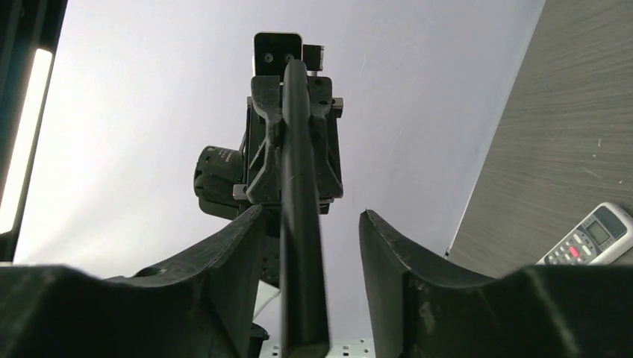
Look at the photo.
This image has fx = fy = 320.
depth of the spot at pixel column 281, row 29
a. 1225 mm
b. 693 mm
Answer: b.
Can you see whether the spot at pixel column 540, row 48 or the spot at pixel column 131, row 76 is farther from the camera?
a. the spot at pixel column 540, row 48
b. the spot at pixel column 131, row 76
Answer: b.
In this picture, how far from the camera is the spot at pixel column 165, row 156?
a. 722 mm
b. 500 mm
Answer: a.
